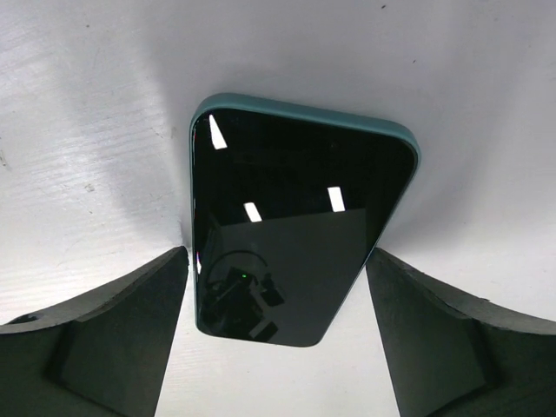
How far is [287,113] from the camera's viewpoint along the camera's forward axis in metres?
0.096

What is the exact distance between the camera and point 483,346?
6.2 cm

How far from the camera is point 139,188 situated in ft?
0.428

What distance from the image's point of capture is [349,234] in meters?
0.127

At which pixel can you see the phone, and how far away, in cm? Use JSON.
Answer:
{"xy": [287, 226], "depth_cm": 12.6}

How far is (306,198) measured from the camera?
0.116 metres

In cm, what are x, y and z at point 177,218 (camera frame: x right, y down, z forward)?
(-4.2, 0.2, 14.0)

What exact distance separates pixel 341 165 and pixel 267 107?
29 millimetres

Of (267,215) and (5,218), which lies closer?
(267,215)

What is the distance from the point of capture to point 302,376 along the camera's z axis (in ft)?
0.783

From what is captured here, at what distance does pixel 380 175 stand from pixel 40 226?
14.7cm

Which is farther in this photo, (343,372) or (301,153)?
(343,372)

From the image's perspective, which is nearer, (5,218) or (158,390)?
(158,390)

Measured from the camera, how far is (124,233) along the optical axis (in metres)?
0.150

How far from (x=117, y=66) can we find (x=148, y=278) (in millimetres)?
64

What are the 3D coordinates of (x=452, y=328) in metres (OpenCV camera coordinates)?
(0.038, 0.025, 0.074)

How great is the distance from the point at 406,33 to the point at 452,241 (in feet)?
0.278

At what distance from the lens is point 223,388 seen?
0.267 meters
